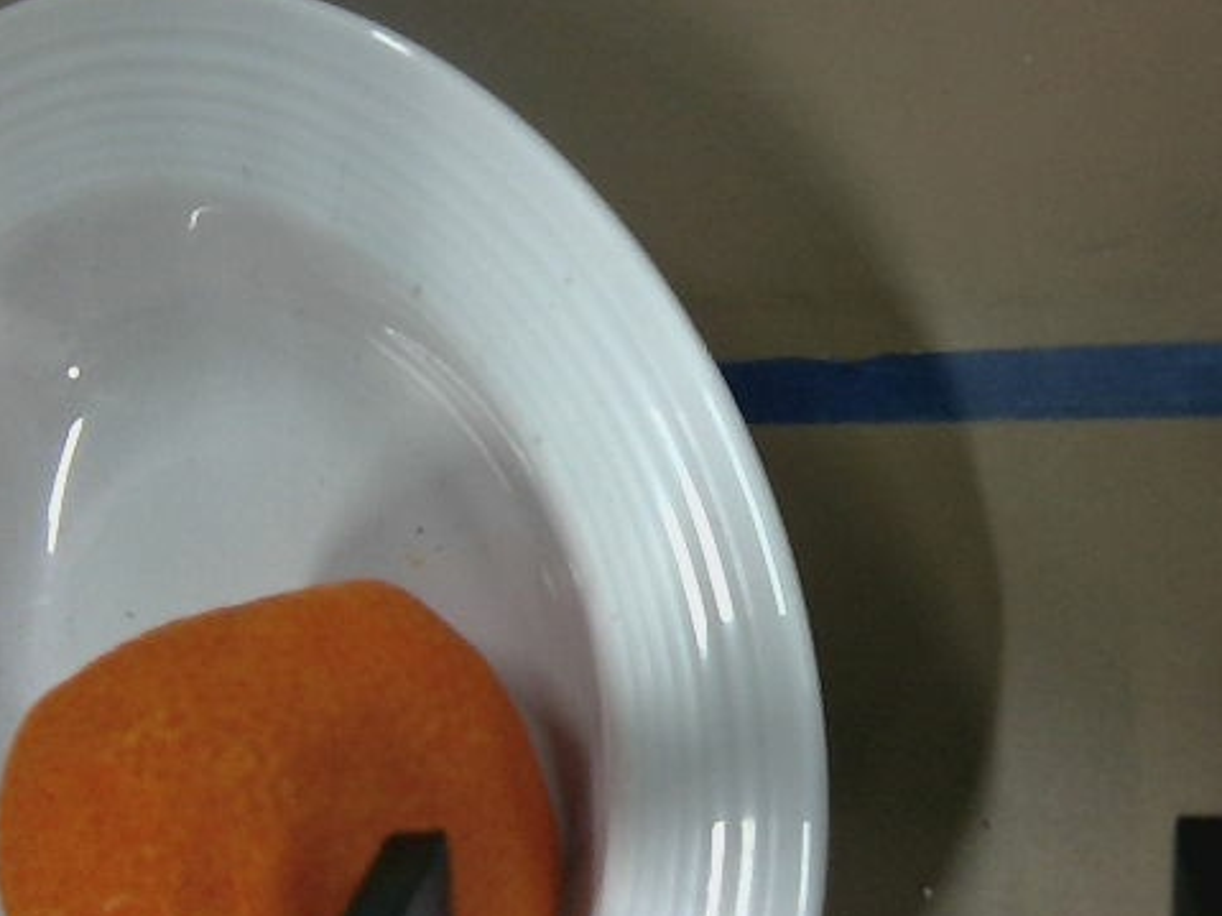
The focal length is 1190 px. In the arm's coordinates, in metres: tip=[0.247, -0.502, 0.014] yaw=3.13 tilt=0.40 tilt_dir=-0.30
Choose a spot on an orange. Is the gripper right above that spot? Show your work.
Orange: at (205, 792)
Where the gripper would land: (804, 848)
Error right in the image ≈ -0.058 m
Error up in the image ≈ 0.015 m
Image right, in the arm's axes = (cos(yaw), sin(yaw)) = (cos(3.13), sin(3.13)) = (-1.000, 0.012)
Image up, in the arm's axes = (-sin(yaw), cos(yaw)) = (-0.012, -1.000)
Move = error right × image right + error up × image up = -0.058 × (-1.000, 0.012) + 0.015 × (-0.012, -1.000) = (0.058, -0.016) m
Target = tip + move = (0.247, -0.502) + (0.058, -0.016) = (0.305, -0.518) m
Length of the move = √(0.058² + (-0.016)²) = 0.060 m
Lined up (within 0.02 m)? 0.060 ≥ 0.02, so no
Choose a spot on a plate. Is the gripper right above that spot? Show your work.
Plate: at (266, 317)
Where the gripper would land: (804, 848)
Error right in the image ≈ -0.087 m
Error up in the image ≈ 0.076 m
Image right, in the arm's axes = (cos(yaw), sin(yaw)) = (cos(3.13), sin(3.13)) = (-1.000, 0.012)
Image up, in the arm's axes = (-sin(yaw), cos(yaw)) = (-0.012, -1.000)
Move = error right × image right + error up × image up = -0.087 × (-1.000, 0.012) + 0.076 × (-0.012, -1.000) = (0.086, -0.077) m
Target = tip + move = (0.247, -0.502) + (0.086, -0.077) = (0.333, -0.579) m
Length of the move = √(0.086² + (-0.077)²) = 0.115 m
Lined up (within 0.02 m)? 0.115 ≥ 0.02, so no
